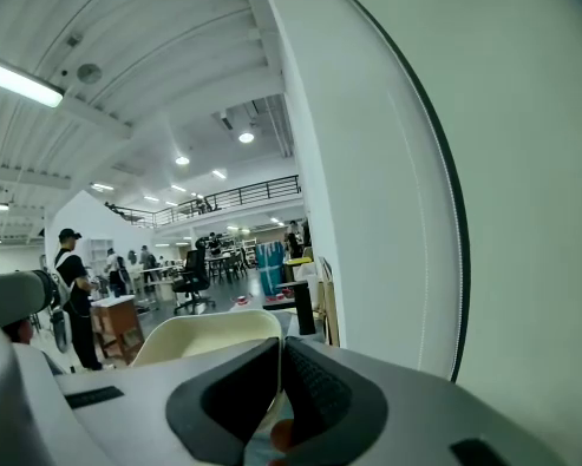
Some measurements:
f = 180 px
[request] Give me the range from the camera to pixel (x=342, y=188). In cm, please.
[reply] 28.3cm
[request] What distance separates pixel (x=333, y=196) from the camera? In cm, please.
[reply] 28.4cm
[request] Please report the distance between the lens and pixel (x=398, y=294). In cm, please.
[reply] 26.9cm
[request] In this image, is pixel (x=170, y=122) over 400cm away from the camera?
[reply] no
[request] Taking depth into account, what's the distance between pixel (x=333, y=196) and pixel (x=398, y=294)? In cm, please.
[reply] 20.1cm
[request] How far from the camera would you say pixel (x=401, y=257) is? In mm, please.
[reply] 271mm
